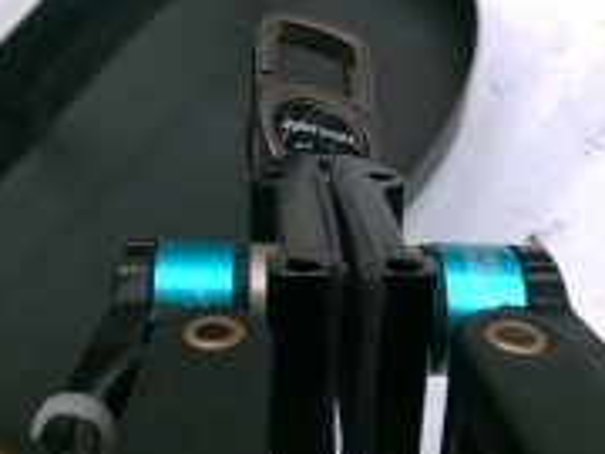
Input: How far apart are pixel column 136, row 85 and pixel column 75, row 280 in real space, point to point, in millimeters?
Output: approximately 81 mm
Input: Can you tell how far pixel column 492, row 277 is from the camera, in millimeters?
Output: approximately 87 mm
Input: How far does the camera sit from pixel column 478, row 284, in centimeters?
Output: approximately 8.7 cm
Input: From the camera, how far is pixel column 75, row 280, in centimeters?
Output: approximately 26.2 cm
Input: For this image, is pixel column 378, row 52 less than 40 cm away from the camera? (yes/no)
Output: yes
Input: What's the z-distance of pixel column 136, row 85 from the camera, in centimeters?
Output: approximately 28.4 cm
